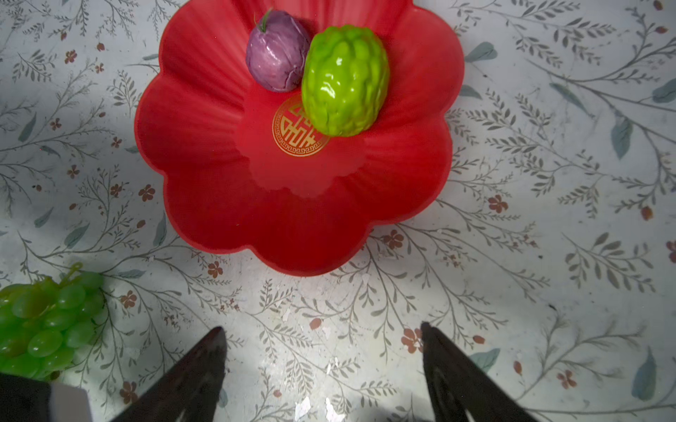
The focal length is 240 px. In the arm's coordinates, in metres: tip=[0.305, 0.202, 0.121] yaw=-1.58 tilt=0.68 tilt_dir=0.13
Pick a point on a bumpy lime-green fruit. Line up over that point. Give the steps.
Bumpy lime-green fruit: at (346, 78)
Spot straight below the gripper: (338, 297)
Gap right in the image ≈ 0.012 m
Gap up in the image ≈ 0.141 m
Image right, in the arm's axes = (cos(yaw), sin(yaw)) = (cos(-1.58), sin(-1.58)) = (-0.009, -1.000)
Image up, in the arm's axes = (-sin(yaw), cos(yaw)) = (1.000, -0.009)
Move = gap right * image right + gap up * image up = 0.012 * (-0.009, -1.000) + 0.141 * (1.000, -0.009) = (0.141, -0.013) m
New position = tip + move = (0.305, 0.202) + (0.141, -0.013) = (0.446, 0.189) m
Length of the move = sqrt(0.141^2 + (-0.013)^2) = 0.142 m
Lined up to begin with (within 0.02 m)? 0.142 >= 0.02, so no
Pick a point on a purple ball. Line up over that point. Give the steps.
Purple ball: at (278, 47)
Spot straight below the gripper: (338, 297)
Gap right in the image ≈ -0.041 m
Gap up in the image ≈ 0.185 m
Image right, in the arm's axes = (cos(yaw), sin(yaw)) = (cos(-1.58), sin(-1.58)) = (-0.009, -1.000)
Image up, in the arm's axes = (-sin(yaw), cos(yaw)) = (1.000, -0.009)
Move = gap right * image right + gap up * image up = -0.041 * (-0.009, -1.000) + 0.185 * (1.000, -0.009) = (0.185, 0.039) m
New position = tip + move = (0.305, 0.202) + (0.185, 0.039) = (0.490, 0.241) m
Length of the move = sqrt(0.185^2 + 0.039^2) = 0.189 m
Lined up to begin with (within 0.02 m)? 0.189 >= 0.02, so no
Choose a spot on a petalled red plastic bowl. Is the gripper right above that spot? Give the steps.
Petalled red plastic bowl: at (264, 199)
Spot straight below the gripper: (338, 297)
Gap right in the image ≈ -0.066 m
Gap up in the image ≈ 0.080 m
Image right, in the arm's axes = (cos(yaw), sin(yaw)) = (cos(-1.58), sin(-1.58)) = (-0.009, -1.000)
Image up, in the arm's axes = (-sin(yaw), cos(yaw)) = (1.000, -0.009)
Move = gap right * image right + gap up * image up = -0.066 * (-0.009, -1.000) + 0.080 * (1.000, -0.009) = (0.081, 0.065) m
New position = tip + move = (0.305, 0.202) + (0.081, 0.065) = (0.386, 0.267) m
Length of the move = sqrt(0.081^2 + 0.065^2) = 0.104 m
Lined up (within 0.02 m)? 0.104 >= 0.02, so no
